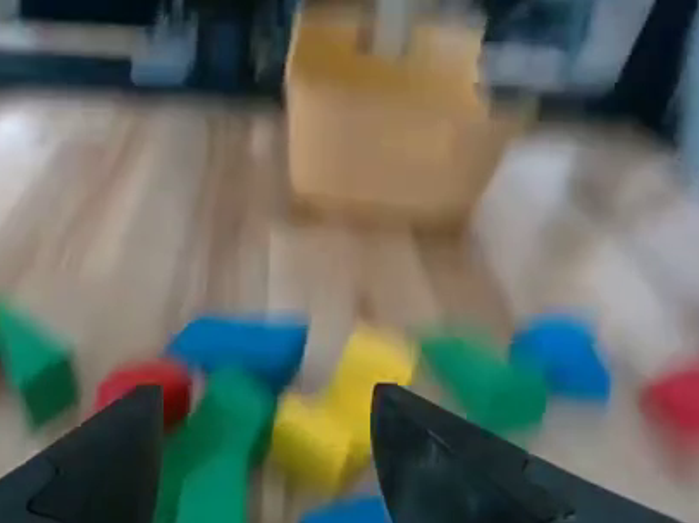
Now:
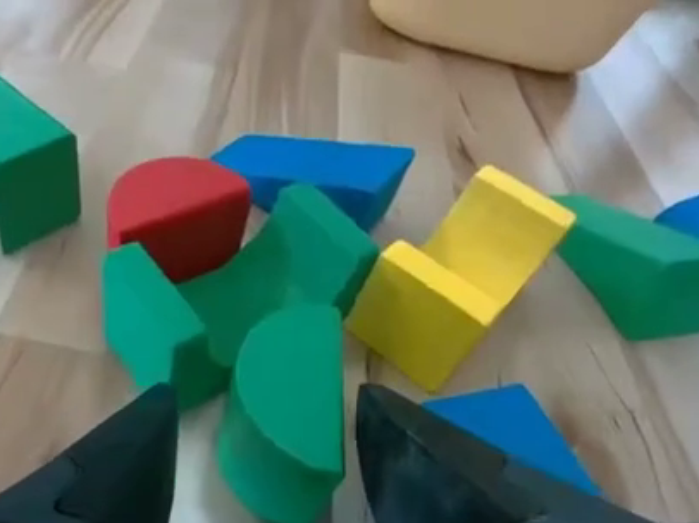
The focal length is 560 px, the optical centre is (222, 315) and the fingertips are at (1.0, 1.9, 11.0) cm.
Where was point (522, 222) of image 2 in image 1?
[383, 373]
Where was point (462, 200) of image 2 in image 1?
[342, 358]
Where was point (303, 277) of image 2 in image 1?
[226, 435]
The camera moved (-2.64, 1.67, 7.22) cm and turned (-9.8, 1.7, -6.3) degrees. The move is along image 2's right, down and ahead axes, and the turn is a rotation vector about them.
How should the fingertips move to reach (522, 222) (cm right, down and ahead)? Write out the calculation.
In image 1: (383, 373)
Lens distortion: small
Corrected for the turn = (383, 373) rotated by (9.8, -1.7, 6.3) degrees = (362, 293)
Parallax in x = 362 − 522 = -160 px
Pixels from centre = 362 − 222 = 140 px
Depth = (focal length × move right − pixels from centre × move ahead) / parallax = (560 × (-2.64) − 140 × 7.22) / (-160) = (-1478.4 − 1010.8) / (-160) = -2489.2 / (-160) = 15.6 cm
Right of the camera = (x − centre x) × depth / focal length = (522 − 222) × 15.6 / 560 = 8.4 cm
Down from the camera = (y − centre y) × depth / focal length = (222 − 315) × 15.6 / 560 = -2.6 cm
From the fingertips = (right, down, depth) − fingertips = (8.4, -2.6, 15.6) − (1.0, 1.9, 11.0) = (7.4, -4.5, 4.6) cm
Between the fingers? no
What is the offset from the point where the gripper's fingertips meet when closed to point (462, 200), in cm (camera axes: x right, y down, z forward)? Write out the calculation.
In image 1: (342, 358)
Lens distortion: small
Corrected for the turn = (342, 358) rotated by (9.8, -1.7, 6.3) degrees = (325, 274)
Parallax in x = 325 − 462 = -137 px
Pixels from centre = 325 − 222 = 103 px
Depth = (focal length × move right − pixels from centre × move ahead) / parallax = (560 × (-2.64) − 103 × 7.22) / (-137) = (-1478.4 − 743.66) / (-137) = -2222.06 / (-137) = 16.2 cm
Right of the camera = (x − centre x) × depth / focal length = (462 − 222) × 16.2 / 560 = 6.9 cm
Down from the camera = (y − centre y) × depth / focal length = (200 − 315) × 16.2 / 560 = -3.3 cm
From the fingertips = (right, down, depth) − fingertips = (6.9, -3.3, 16.2) − (1.0, 1.9, 11.0) = (5.9, -5.2, 5.2) cm
Between the fingers? no
